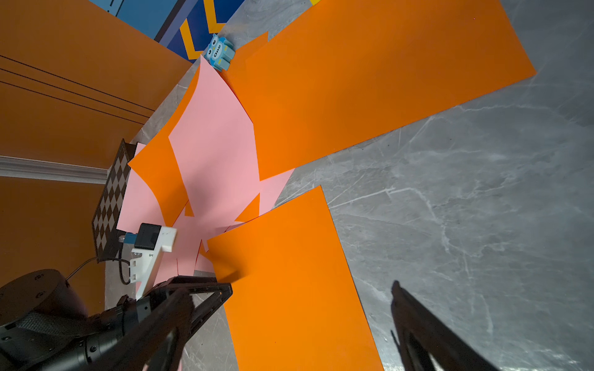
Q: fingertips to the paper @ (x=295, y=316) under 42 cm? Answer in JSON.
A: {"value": true}
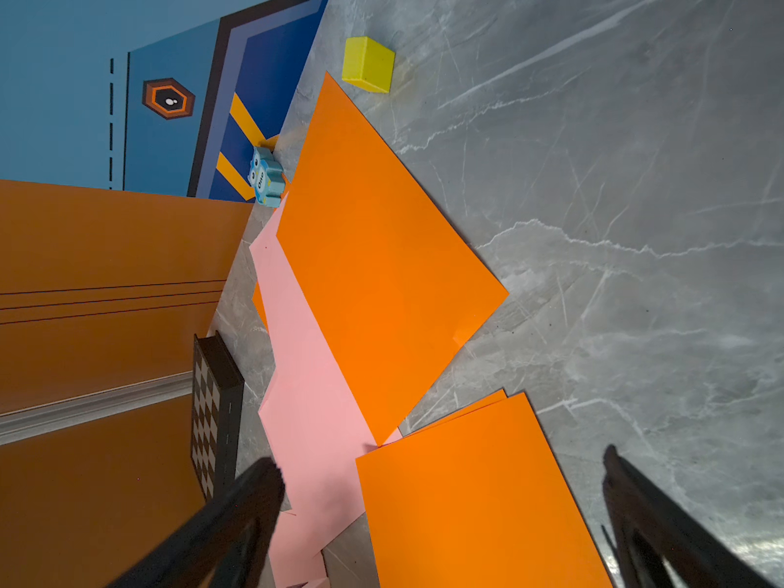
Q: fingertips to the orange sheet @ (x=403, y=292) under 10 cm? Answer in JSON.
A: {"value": false}
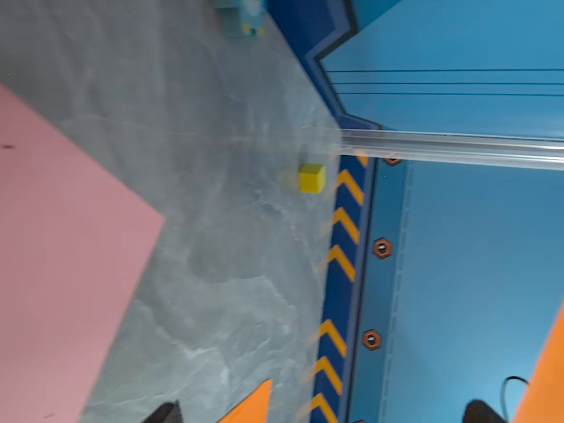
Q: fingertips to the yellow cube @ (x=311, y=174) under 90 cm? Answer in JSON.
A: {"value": true}
